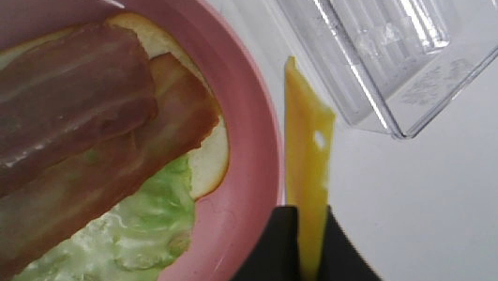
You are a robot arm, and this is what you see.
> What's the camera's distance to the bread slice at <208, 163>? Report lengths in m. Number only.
0.228
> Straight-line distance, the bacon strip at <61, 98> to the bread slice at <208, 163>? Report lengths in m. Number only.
0.072
